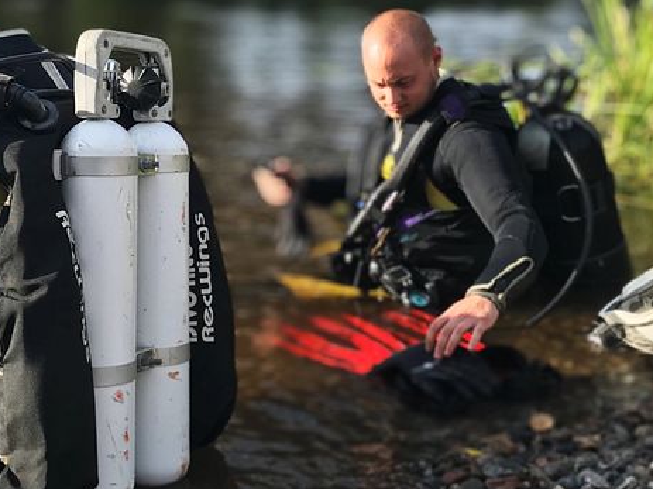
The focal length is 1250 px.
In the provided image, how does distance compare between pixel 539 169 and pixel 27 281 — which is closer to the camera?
pixel 27 281

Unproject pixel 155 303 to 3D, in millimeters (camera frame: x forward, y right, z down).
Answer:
(3074, -421, 147)

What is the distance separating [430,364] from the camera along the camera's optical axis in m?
4.33

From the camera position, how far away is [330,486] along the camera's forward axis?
3.70m

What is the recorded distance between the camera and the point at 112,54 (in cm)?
288

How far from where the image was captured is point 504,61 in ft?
42.5

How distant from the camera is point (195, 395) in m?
3.39

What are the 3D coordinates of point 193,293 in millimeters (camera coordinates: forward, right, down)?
(3270, -347, 129)

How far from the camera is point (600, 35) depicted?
8.04 m

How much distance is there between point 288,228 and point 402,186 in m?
1.07

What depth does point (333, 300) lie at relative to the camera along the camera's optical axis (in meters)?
5.40

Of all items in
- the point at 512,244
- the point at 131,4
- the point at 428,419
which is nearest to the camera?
the point at 512,244

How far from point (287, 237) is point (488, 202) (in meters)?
1.54

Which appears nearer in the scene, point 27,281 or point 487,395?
point 27,281

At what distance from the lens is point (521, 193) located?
3.71m

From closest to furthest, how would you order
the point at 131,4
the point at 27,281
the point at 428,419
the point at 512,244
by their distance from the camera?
the point at 27,281, the point at 512,244, the point at 428,419, the point at 131,4

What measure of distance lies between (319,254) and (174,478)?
9.43ft

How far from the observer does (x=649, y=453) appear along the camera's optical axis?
3.87 metres

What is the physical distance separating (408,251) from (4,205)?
5.82ft

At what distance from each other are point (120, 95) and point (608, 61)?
5362mm

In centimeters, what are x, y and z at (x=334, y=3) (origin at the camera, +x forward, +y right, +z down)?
(2611, 17, -502)

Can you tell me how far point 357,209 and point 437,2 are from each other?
21447 millimetres

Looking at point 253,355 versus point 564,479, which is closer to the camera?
point 564,479
